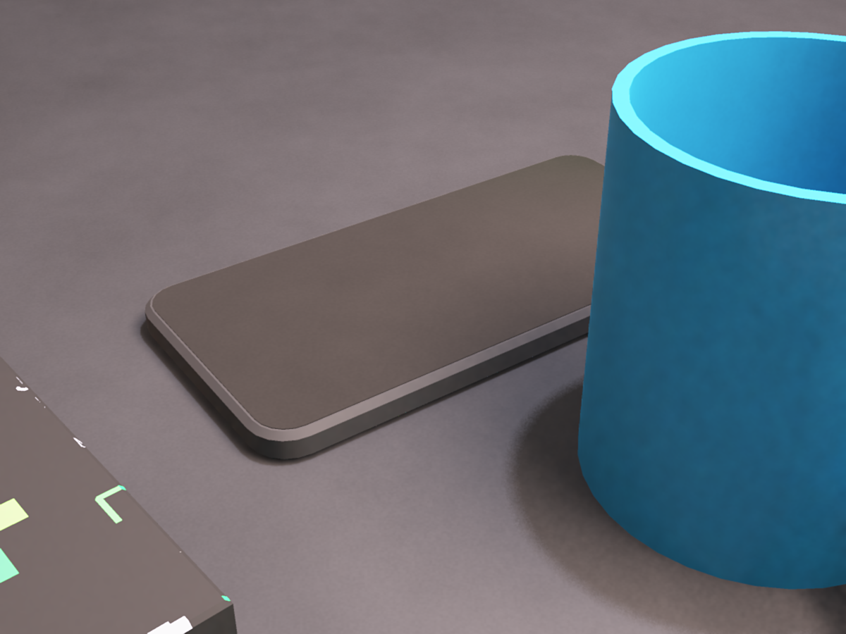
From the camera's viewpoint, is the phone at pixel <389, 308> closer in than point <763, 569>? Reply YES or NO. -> NO
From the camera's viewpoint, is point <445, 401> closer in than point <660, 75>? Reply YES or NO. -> NO
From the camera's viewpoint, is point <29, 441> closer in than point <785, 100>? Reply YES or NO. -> YES
